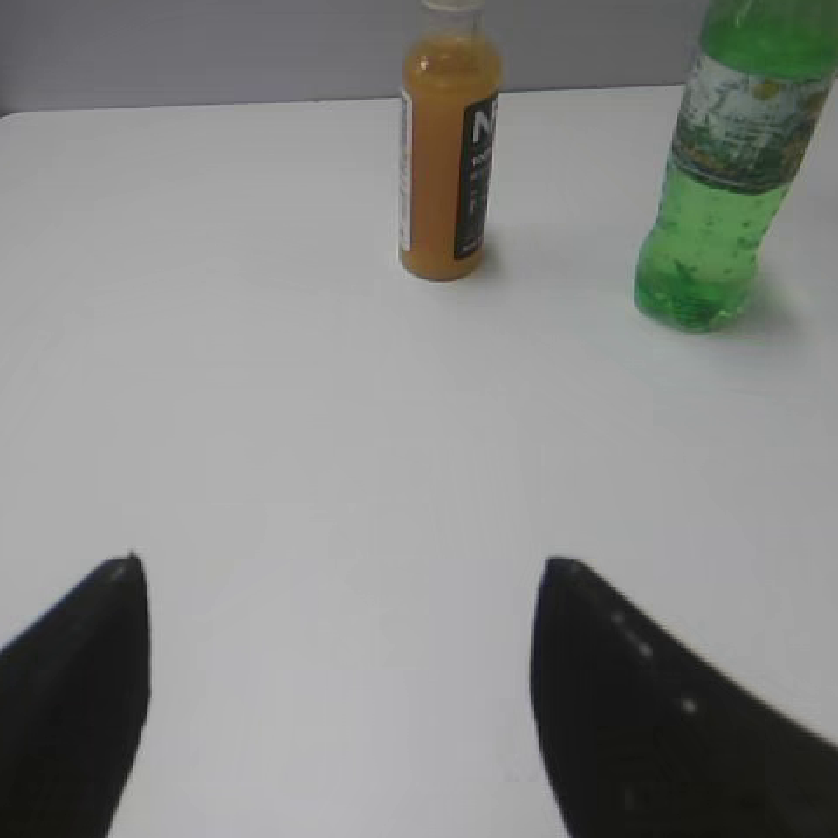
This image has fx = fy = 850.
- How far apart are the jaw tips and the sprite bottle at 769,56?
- 13.0 in
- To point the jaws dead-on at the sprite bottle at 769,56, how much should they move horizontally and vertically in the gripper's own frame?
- right: 6.9 in, up: 3.1 in
